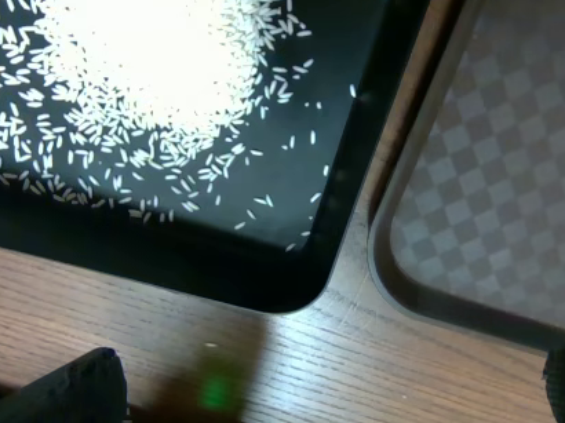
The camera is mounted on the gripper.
Question: Along the approach vector, what's the offset from the TCP to the black tray located at [206, 259]? Use a full sentence.
Answer: Depth-wise, along the approach, the black tray located at [206, 259] lies in front of the fingers by 12.8 cm.

Question: gripper has to go right for the black tray located at [206, 259]?
Answer: no

